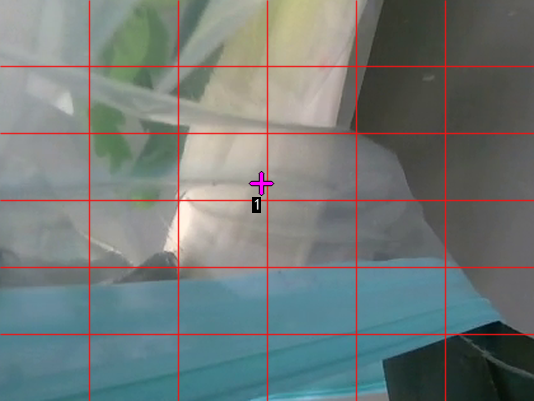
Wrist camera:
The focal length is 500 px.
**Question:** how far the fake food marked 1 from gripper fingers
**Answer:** 5.1 cm

